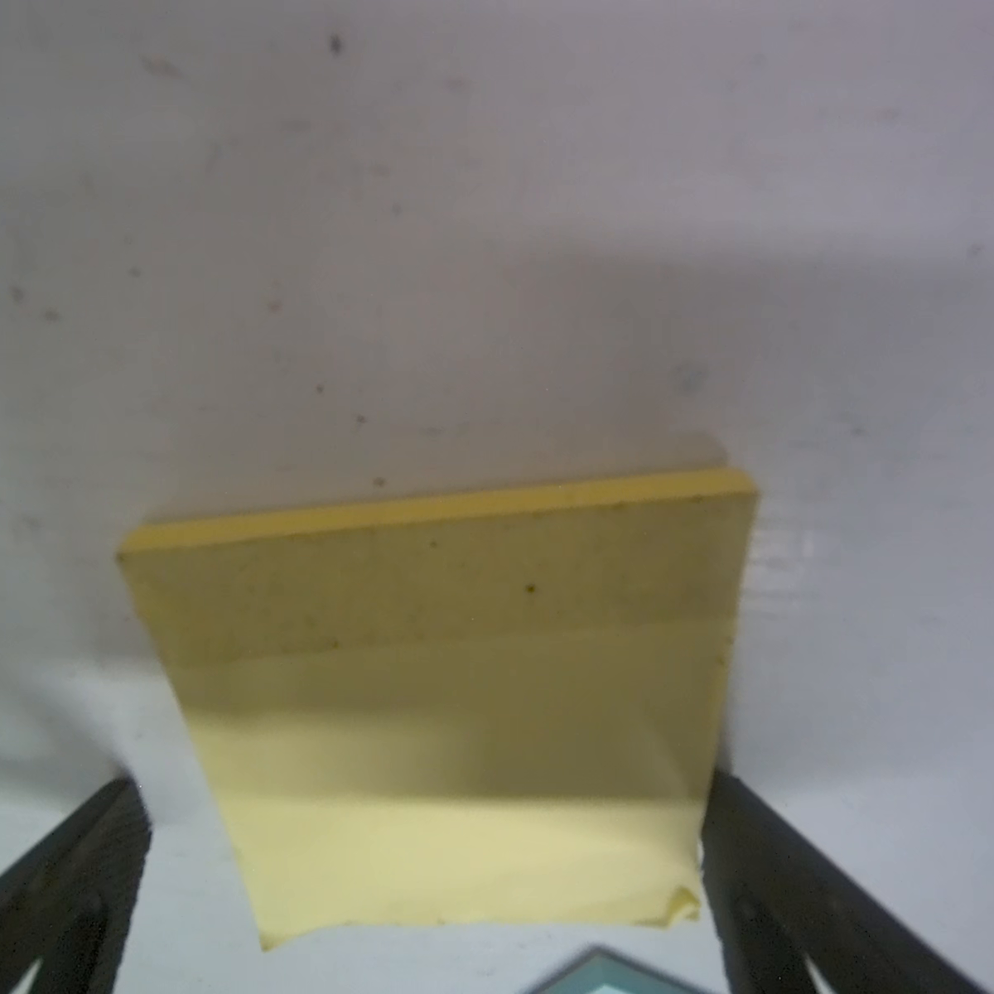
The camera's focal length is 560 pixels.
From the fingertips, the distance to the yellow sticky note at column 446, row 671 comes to 3.9cm.
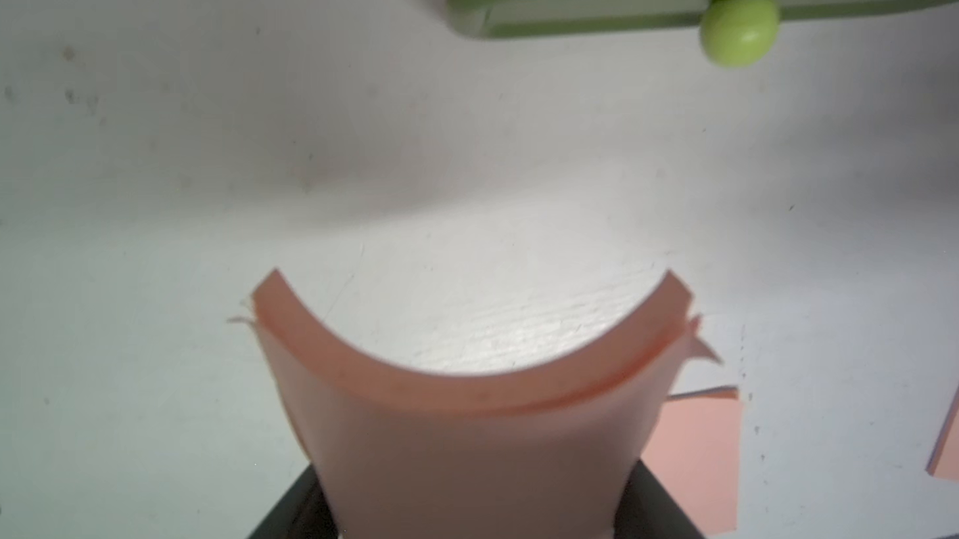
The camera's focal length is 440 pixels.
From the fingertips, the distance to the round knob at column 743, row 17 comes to 14.8cm.
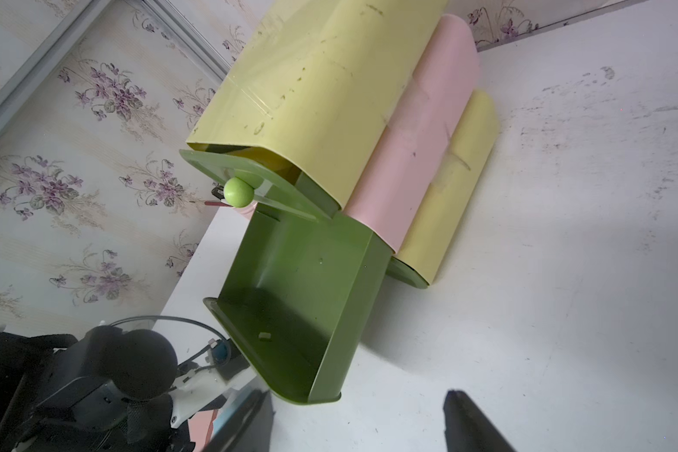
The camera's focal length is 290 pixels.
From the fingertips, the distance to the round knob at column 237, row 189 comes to 18.7cm.
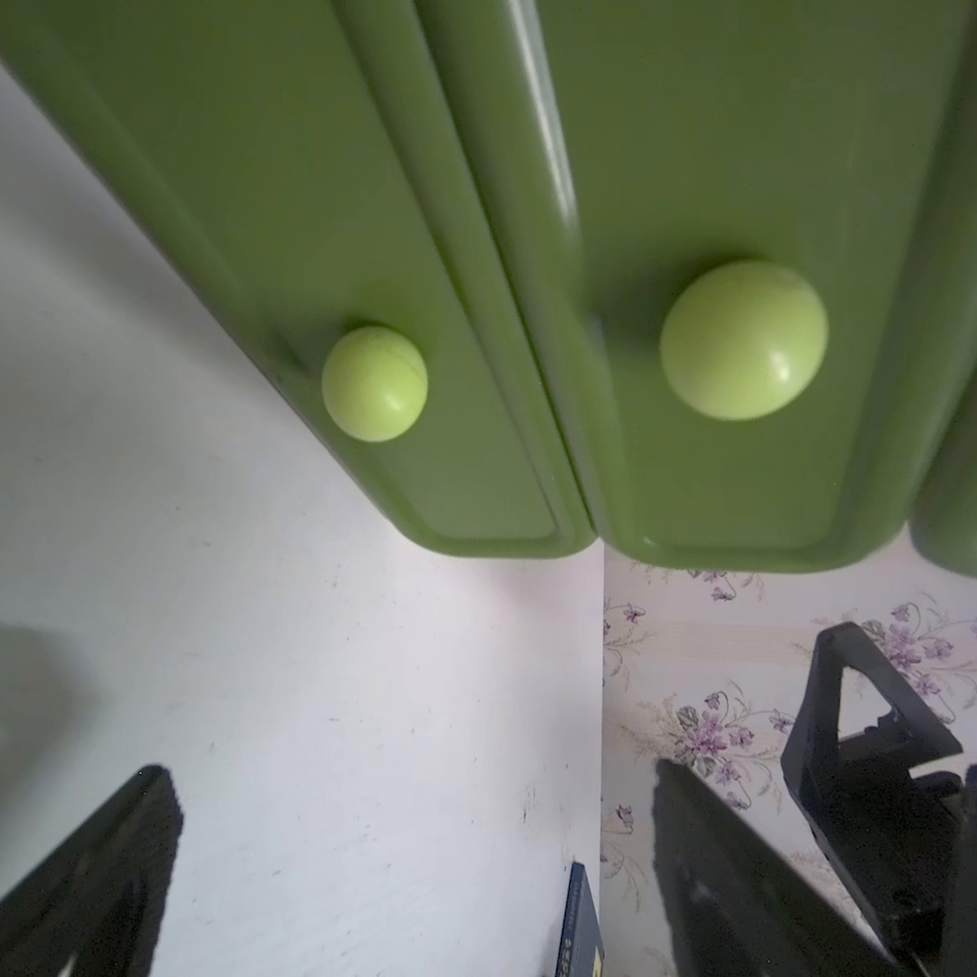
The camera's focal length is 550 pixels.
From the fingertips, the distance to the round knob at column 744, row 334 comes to 8.8cm.
